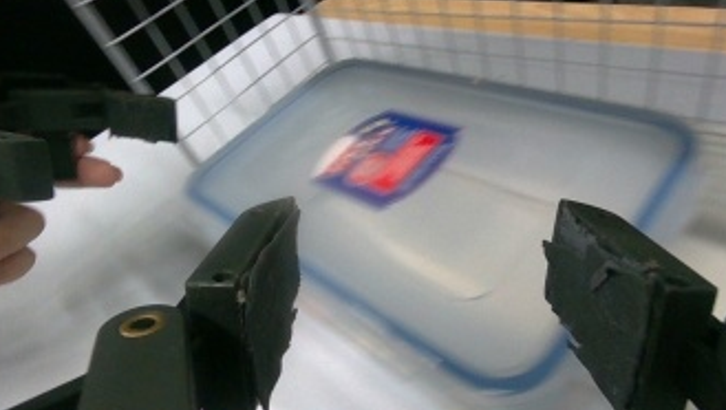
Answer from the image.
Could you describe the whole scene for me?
Two worn gripper jaws reach toward a translucent, rounded rectangular plastic container or lid with a blue rim and a red and blue label. Behind it is a wire rack or basket, and the surface below is white. Part of another dark gripper-like device and some fingers show at the left, and the picture is a bit blurry.
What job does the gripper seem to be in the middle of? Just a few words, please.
Handling a plastic container or lid
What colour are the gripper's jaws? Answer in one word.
Black
Need depth of the container seen at <451, 236> from the camera. In centimeters, please.
Around 24.7 cm.
